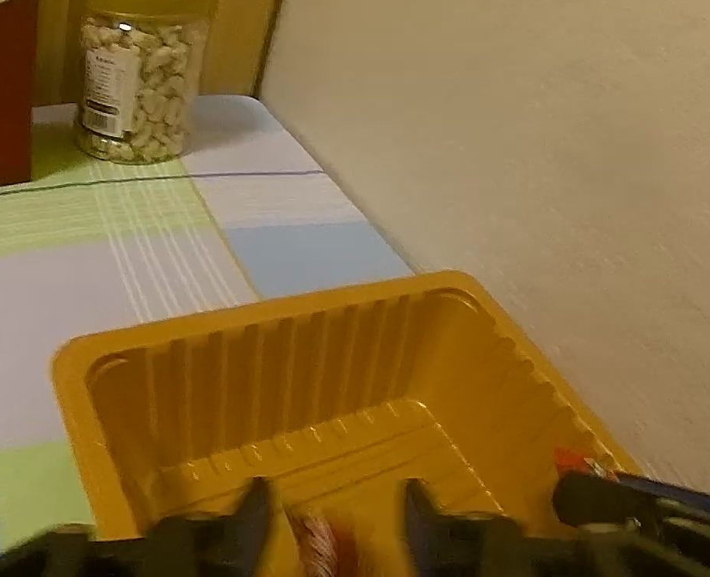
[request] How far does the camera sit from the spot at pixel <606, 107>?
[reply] about 11 in
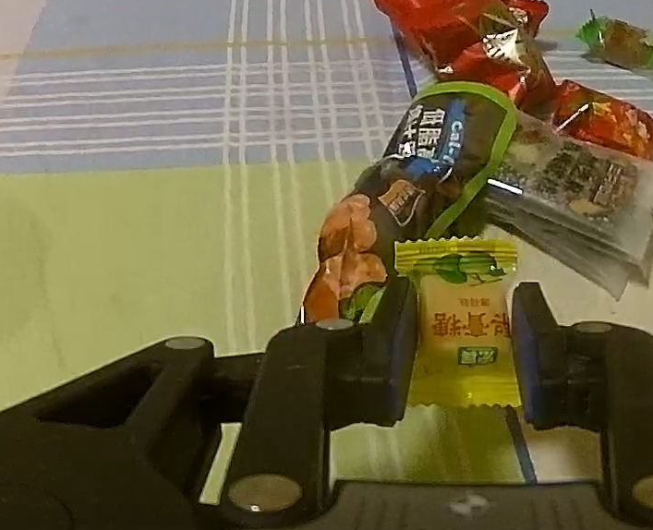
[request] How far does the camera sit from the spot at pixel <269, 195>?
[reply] about 10 in
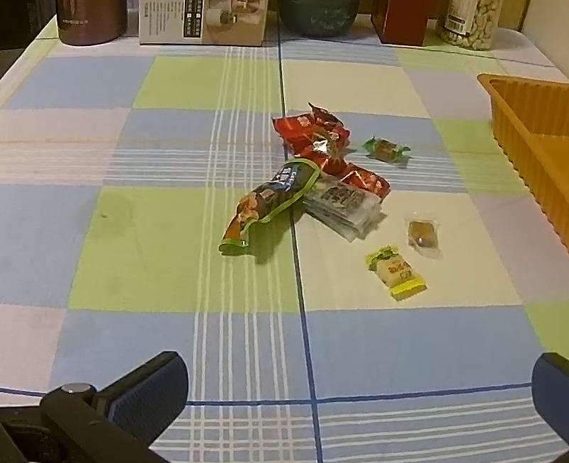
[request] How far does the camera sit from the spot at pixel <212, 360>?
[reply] about 14 in
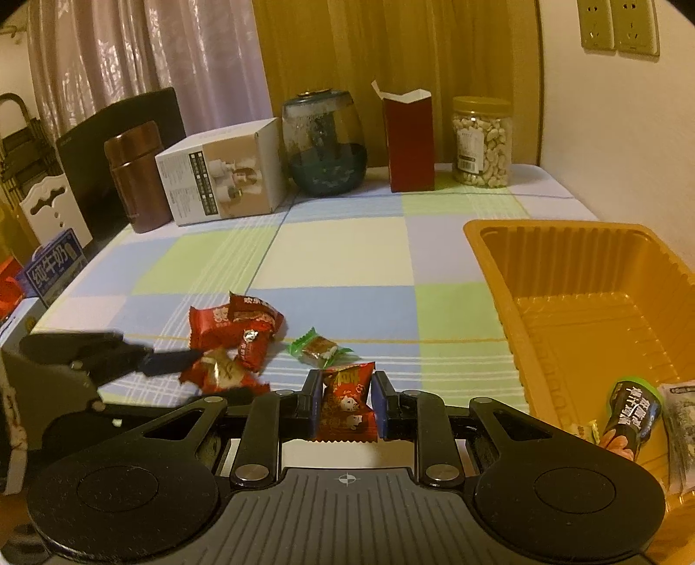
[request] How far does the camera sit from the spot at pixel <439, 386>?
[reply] about 8 in
